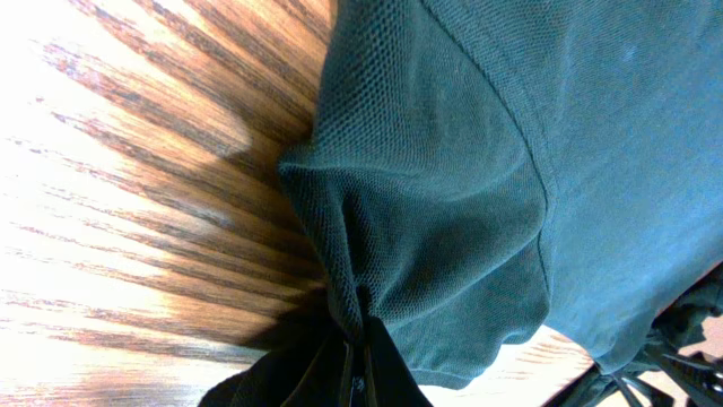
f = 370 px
Pick the nearer of the spot at (42,362) and the spot at (182,40).
The spot at (182,40).

What is the direct line distance between the spot at (42,362) and the spot at (586,57)?
Approximately 0.172 m.

Please report the distance between the lens and the spot at (341,268).
Approximately 0.095 m.

How far into the scene is the spot at (207,91), counting from the camera?
Approximately 0.069 m.

